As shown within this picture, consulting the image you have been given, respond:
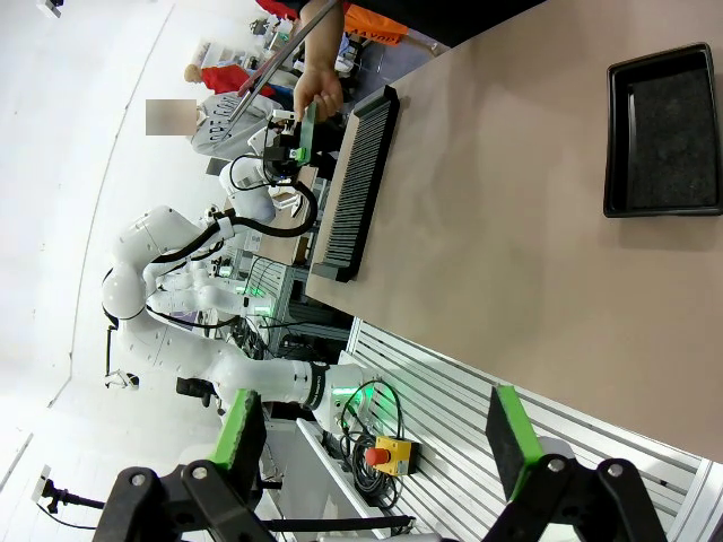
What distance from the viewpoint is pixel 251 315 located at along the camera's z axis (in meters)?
2.08

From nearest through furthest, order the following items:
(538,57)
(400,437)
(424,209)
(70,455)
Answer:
1. (538,57)
2. (424,209)
3. (400,437)
4. (70,455)

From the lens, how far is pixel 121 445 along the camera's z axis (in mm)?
3355

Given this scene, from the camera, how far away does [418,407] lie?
2.778 feet

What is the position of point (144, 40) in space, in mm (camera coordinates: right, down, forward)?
(-2724, -2983, 3915)

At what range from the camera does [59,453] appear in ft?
8.91

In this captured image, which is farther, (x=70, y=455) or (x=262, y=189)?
(x=70, y=455)

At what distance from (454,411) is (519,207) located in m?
0.42

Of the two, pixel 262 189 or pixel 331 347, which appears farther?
pixel 331 347

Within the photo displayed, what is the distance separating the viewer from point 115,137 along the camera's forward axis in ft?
13.28

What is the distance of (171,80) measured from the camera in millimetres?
4207

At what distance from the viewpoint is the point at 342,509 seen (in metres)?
0.90

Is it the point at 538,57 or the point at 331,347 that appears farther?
the point at 331,347

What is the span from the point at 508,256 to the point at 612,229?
0.16 m

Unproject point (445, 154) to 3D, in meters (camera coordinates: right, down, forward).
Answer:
(0.148, -0.226, 0.697)

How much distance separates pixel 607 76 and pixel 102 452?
4.32 metres

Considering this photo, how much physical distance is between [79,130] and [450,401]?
5121mm

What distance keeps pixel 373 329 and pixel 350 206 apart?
13.41 inches

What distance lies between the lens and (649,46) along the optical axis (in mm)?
336

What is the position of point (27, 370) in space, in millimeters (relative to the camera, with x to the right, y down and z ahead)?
(-4265, 1157, 3818)

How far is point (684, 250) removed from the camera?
0.29m

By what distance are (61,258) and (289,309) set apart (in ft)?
12.17

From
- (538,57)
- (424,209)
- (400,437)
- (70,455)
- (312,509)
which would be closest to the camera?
(538,57)
